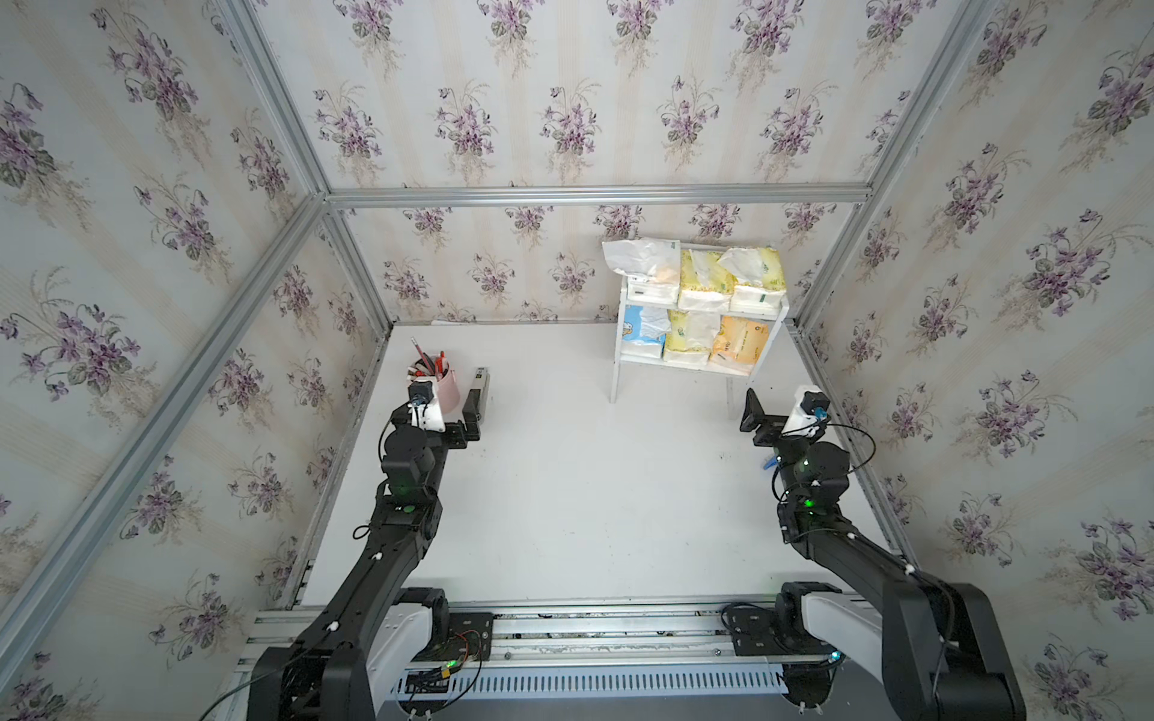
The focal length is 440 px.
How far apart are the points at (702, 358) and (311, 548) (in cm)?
88.4
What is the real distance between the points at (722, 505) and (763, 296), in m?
0.43
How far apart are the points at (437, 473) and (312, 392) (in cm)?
45.5
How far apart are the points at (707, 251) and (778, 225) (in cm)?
35.3
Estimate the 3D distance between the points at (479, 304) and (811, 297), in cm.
90.8
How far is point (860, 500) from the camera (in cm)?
91.3
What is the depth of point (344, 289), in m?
1.07
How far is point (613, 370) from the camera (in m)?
0.96
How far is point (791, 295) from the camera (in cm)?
122.7
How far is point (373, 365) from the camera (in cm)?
119.3
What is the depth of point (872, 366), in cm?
101.7
